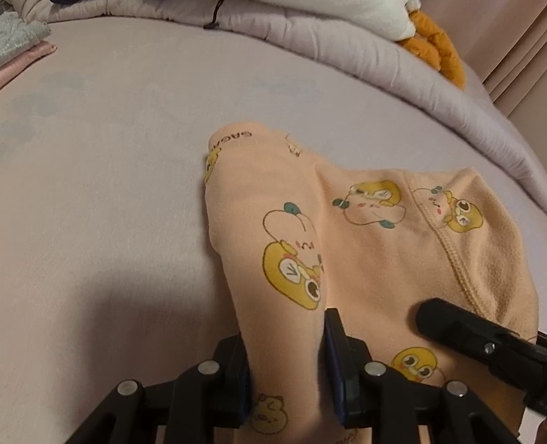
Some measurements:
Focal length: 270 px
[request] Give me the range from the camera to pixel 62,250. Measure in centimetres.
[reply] About 10.7 cm.
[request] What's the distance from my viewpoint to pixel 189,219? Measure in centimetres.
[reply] About 14.3 cm.
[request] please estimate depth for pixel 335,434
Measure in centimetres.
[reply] About 7.3 cm.
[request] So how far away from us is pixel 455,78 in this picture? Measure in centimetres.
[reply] About 44.8 cm.
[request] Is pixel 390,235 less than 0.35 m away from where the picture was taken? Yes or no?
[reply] Yes.
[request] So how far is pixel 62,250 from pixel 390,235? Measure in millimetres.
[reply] About 180 mm.
